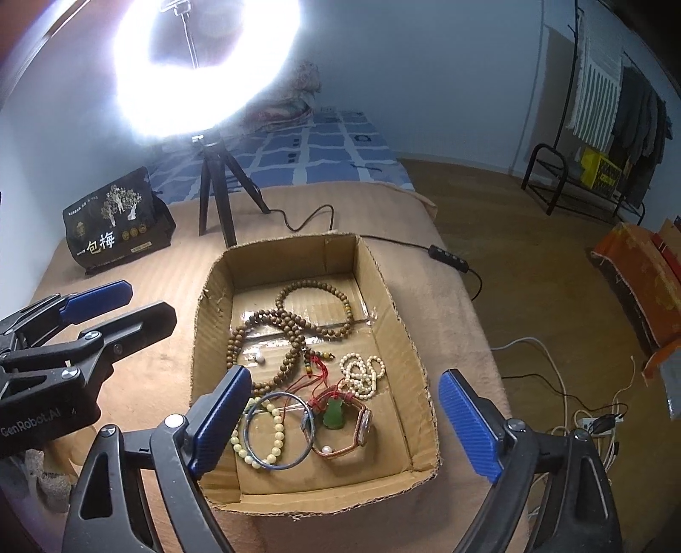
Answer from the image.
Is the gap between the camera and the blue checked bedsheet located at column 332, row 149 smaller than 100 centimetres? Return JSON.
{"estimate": true}
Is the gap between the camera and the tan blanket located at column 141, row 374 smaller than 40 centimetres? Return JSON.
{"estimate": true}
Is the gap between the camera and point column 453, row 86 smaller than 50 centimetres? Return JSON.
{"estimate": false}
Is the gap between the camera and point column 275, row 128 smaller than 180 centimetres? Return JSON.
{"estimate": true}
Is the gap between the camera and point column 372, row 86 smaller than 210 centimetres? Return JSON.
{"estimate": true}
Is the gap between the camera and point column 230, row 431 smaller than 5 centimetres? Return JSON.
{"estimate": false}
